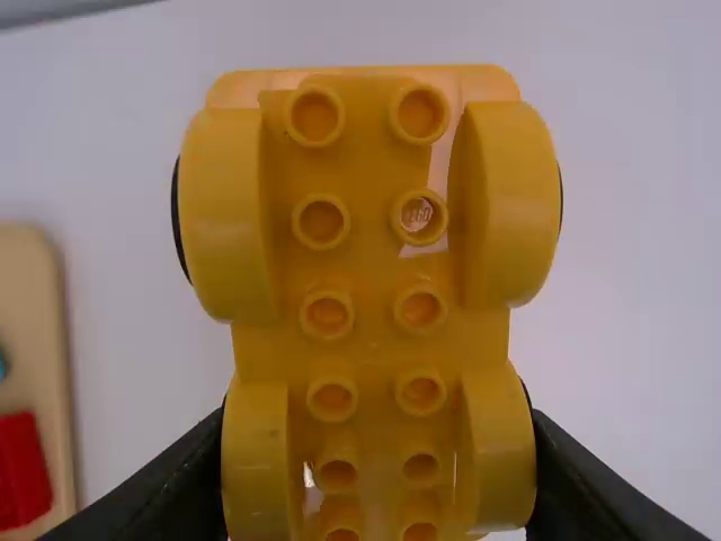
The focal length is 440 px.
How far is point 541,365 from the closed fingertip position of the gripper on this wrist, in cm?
17.7

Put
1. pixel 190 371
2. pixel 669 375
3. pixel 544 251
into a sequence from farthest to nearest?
pixel 190 371
pixel 669 375
pixel 544 251

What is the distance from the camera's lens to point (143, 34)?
271 millimetres

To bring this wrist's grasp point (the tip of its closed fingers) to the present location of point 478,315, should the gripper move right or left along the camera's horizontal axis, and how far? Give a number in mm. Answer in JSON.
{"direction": "right", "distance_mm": 18}

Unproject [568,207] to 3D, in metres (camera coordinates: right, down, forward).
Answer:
(0.110, -0.037, 0.242)

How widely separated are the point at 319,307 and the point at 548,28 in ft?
0.81

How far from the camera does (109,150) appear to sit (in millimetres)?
273

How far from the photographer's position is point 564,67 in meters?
0.24

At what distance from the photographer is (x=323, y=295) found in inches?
2.81

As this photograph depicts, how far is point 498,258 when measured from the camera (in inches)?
2.58

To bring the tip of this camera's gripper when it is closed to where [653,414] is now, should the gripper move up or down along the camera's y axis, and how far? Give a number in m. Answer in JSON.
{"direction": "down", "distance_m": 0.041}

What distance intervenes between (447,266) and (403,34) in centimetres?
22.6

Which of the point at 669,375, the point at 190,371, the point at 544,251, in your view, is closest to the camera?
the point at 544,251

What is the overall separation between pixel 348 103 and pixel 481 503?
6.8 centimetres

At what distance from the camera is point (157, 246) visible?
26.9 cm

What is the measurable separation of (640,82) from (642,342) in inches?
5.58

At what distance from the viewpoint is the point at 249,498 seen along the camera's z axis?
7.0 cm

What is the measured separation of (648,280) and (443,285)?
0.701 ft

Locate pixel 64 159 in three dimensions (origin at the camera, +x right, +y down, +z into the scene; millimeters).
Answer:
(-194, -73, 277)

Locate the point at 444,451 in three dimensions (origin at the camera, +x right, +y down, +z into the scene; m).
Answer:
(0.014, 0.032, 0.081)

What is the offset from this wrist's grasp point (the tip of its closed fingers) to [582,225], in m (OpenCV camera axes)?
(0.117, -0.061, 0.147)

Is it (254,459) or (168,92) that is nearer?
(254,459)

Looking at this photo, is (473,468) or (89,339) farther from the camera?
(89,339)

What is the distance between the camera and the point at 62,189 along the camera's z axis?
0.908 ft

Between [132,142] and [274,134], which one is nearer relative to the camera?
[274,134]

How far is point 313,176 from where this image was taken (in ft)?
0.23

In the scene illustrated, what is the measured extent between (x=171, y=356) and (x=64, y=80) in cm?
18.9
